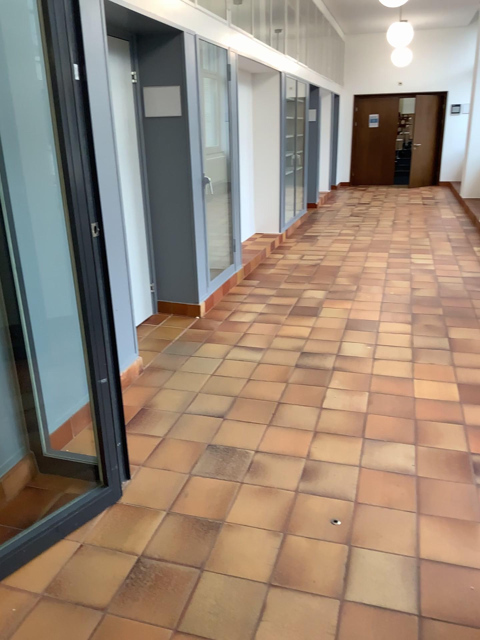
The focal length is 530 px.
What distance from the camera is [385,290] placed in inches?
194

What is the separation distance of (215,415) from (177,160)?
216cm

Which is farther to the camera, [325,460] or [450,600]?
[325,460]

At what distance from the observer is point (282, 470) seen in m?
2.46

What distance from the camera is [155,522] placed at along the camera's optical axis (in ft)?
7.03

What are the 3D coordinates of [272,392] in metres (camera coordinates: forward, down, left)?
(3.19, 0.48, -0.20)

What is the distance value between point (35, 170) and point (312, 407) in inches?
73.8

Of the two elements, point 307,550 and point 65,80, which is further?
point 307,550

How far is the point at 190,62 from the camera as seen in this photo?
154 inches

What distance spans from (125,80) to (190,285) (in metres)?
1.64

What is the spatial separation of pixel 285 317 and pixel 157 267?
115cm

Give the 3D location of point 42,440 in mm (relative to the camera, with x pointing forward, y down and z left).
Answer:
(2471, 591, 914)

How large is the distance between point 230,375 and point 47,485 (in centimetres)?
135

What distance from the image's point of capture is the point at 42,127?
2.24 metres

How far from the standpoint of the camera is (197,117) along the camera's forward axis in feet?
13.5

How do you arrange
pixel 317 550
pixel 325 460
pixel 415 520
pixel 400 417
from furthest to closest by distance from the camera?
pixel 400 417, pixel 325 460, pixel 415 520, pixel 317 550

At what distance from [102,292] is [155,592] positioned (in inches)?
43.9

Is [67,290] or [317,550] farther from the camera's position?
[67,290]

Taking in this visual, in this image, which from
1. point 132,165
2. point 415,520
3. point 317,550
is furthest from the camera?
point 132,165

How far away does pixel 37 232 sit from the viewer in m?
2.44

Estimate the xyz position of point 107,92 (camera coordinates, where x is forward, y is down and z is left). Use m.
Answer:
(2.94, -1.22, 0.73)

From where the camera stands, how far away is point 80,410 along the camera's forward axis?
283cm

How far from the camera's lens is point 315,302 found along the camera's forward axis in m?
4.70
